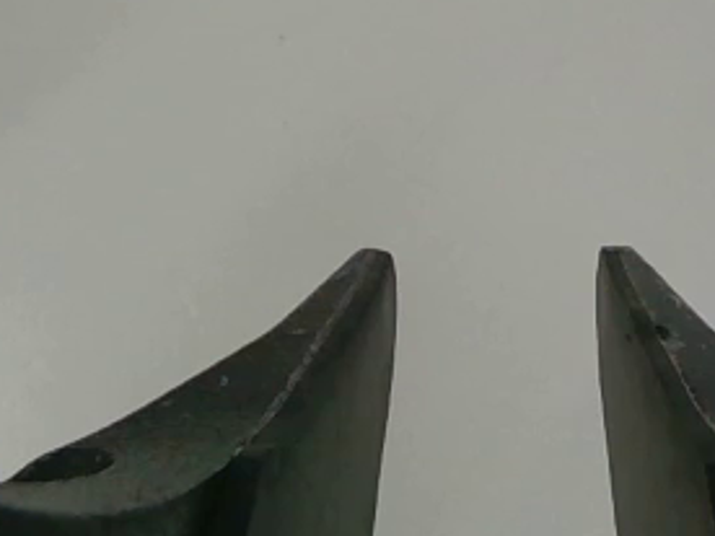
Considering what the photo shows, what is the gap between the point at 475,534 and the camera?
33.4 centimetres

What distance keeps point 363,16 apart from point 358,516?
1.060ft

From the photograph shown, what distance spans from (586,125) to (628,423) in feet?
0.962

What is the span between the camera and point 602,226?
37.3cm

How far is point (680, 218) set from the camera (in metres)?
0.373

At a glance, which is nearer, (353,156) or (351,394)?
(351,394)

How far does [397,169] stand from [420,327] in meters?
0.063

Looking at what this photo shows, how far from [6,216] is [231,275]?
0.273ft

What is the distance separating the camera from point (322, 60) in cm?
40.5

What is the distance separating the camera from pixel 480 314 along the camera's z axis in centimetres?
36.2

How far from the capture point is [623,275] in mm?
128

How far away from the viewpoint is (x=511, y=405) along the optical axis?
1.144 feet

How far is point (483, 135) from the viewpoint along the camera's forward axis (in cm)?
38.9

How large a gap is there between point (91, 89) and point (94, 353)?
0.105 meters

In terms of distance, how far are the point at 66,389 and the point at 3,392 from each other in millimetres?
19

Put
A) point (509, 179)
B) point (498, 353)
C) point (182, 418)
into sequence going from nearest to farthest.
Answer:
point (182, 418)
point (498, 353)
point (509, 179)

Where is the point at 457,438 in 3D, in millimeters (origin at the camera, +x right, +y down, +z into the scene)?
(34, 56, 345)

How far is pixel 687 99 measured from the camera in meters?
0.393

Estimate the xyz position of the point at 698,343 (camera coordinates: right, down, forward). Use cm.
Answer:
(3.6, 0.8, 10.4)

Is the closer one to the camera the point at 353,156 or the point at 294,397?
the point at 294,397

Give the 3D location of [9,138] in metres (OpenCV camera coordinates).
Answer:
(-0.127, -0.049, 0.394)

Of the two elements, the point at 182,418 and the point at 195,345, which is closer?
the point at 182,418

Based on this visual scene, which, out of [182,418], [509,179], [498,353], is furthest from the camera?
[509,179]
